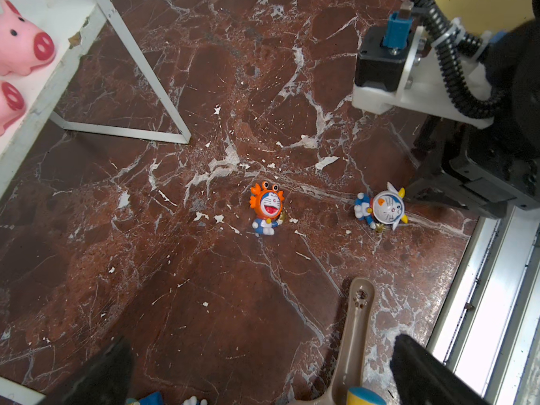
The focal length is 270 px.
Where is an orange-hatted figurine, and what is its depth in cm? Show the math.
Location: (267, 197)
Opposite edges: (251, 208), (281, 208)
Apparent size = 281 - 251 = 30 px
True size ≈ 3.0 cm
Depth = focal length · true size / apparent size = 270 · 3.0 / 30 = 27.0 cm
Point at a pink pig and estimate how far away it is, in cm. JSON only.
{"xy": [4, 41], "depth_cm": 15.3}
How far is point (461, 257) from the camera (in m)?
0.242
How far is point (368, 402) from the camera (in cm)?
17.5
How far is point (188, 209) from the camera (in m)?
0.304
